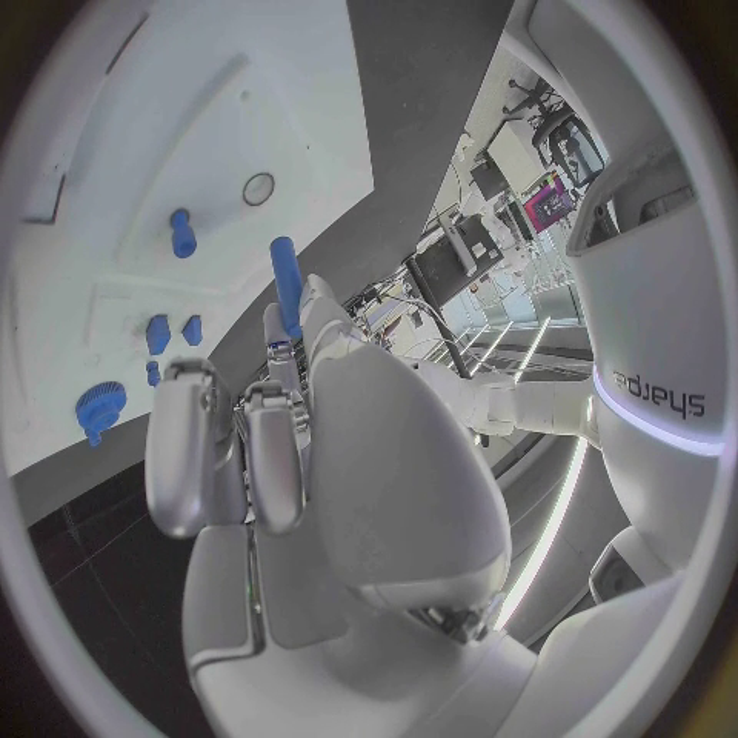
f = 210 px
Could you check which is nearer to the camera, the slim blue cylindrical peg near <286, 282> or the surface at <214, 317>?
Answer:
the slim blue cylindrical peg near <286, 282>
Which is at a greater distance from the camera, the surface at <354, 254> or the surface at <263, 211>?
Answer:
the surface at <354, 254>
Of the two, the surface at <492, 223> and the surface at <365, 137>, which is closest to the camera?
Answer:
the surface at <365, 137>
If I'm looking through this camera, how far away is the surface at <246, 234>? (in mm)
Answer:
about 129 mm
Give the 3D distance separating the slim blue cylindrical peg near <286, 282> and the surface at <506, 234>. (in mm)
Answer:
about 3293 mm
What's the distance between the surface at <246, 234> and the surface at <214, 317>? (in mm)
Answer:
about 96 mm
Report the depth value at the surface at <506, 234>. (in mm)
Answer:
about 2252 mm
